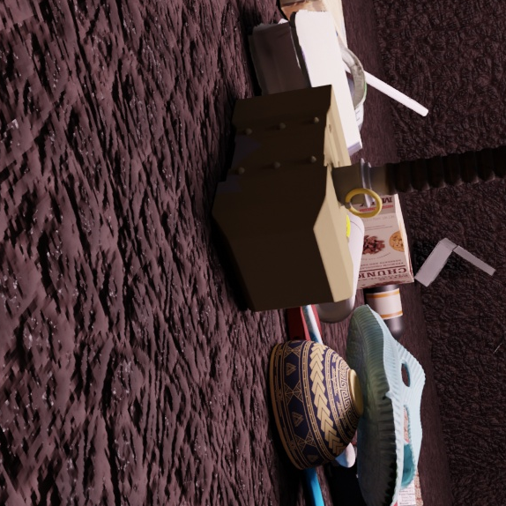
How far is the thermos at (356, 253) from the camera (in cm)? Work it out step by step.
Edge pixels: (359, 217), (323, 322)
Real span across the view ≈ 13.3 cm
Apparent span = √((359 − 323)² + (322 − 217)²) = 111 px
Focal length ≈ 810 px
Distance = focal length × real span / apparent span = 810 × 13.3 / 111 = 97.1 cm
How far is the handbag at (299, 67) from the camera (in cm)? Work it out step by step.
Edge pixels: (316, 11), (350, 154)
Real span across the view ≈ 15.3 cm
Apparent span = √((350 − 316)² + (154 − 11)²) = 147 px
Distance = focal length × real span / apparent span = 810 × 15.3 / 147 = 84.3 cm
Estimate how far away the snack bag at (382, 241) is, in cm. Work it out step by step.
Edge pixels: (385, 196), (395, 284)
Real span across the view ≈ 13.0 cm
Apparent span = √((395 − 385)² + (284 − 196)²) = 89 px
Distance = focal length × real span / apparent span = 810 × 13.0 / 89 = 118.3 cm
